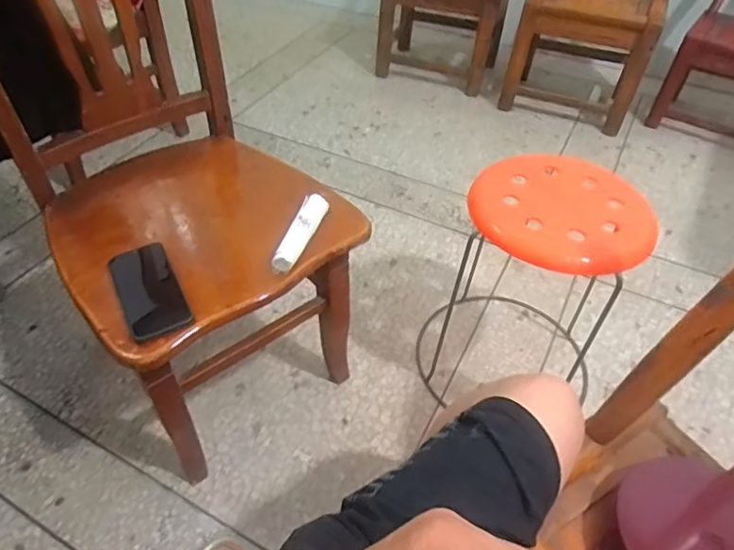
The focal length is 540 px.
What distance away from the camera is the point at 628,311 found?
129.1 centimetres

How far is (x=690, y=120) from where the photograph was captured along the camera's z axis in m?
1.837

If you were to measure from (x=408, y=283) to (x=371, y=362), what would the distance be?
0.804ft

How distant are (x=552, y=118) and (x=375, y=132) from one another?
60.6 centimetres

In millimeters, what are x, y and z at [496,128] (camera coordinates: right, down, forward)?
(426, -487, 1823)

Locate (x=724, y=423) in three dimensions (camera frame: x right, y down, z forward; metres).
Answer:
(0.703, 0.293, 1.113)

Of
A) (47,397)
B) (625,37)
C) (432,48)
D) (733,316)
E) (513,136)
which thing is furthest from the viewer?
(432,48)

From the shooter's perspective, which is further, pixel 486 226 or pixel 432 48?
pixel 432 48

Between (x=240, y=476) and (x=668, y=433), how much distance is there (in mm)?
693

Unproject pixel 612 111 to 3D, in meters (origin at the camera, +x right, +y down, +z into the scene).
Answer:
(0.774, -0.517, 1.757)

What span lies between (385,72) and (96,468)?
1.585m

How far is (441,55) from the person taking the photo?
2.159 m

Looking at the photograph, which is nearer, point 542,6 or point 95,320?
point 95,320

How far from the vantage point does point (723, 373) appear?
1.196 metres

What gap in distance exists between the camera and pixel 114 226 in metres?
0.818

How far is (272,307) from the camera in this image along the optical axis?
1.233 meters

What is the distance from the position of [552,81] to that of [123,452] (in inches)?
72.72

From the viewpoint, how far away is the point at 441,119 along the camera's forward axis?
72.89 inches

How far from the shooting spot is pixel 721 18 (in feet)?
6.175

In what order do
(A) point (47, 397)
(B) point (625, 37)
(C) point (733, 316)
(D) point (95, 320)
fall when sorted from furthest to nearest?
(B) point (625, 37) > (A) point (47, 397) > (D) point (95, 320) > (C) point (733, 316)

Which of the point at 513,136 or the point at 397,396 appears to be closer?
the point at 397,396

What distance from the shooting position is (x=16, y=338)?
117.3cm

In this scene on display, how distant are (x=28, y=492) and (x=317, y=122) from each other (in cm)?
129.6
